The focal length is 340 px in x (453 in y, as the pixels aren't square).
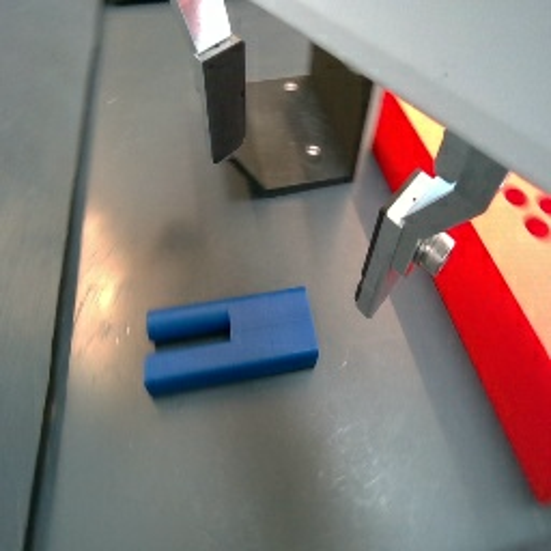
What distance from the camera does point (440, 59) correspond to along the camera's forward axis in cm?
6.1

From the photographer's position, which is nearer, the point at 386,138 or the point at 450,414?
the point at 450,414

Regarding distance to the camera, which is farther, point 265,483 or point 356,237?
point 356,237

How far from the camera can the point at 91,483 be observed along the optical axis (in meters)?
0.175

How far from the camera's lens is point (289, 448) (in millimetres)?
185

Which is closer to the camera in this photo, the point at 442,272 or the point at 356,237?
the point at 442,272

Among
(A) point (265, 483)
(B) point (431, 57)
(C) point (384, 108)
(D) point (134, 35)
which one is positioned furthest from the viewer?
(D) point (134, 35)

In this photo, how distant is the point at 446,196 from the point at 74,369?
0.685ft

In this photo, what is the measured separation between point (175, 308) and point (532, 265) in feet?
0.673

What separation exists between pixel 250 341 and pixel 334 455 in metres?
0.067

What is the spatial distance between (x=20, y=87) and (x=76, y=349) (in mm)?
174

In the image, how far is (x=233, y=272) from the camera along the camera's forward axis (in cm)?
23.9

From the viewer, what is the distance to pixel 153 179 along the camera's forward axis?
28.0cm

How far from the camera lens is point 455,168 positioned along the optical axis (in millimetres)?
91

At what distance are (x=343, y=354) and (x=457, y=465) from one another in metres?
0.076

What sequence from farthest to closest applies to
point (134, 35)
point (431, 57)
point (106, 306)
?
point (134, 35), point (106, 306), point (431, 57)

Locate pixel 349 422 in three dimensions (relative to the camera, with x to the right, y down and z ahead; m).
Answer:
(0.046, 0.063, 0.193)

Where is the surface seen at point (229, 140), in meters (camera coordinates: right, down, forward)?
(-0.020, -0.052, 0.172)

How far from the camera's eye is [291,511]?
171mm

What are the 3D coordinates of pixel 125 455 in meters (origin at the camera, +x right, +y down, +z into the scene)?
(-0.078, 0.072, 0.181)

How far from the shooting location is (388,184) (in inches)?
11.12

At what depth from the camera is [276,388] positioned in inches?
7.90

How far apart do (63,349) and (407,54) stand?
22.2cm
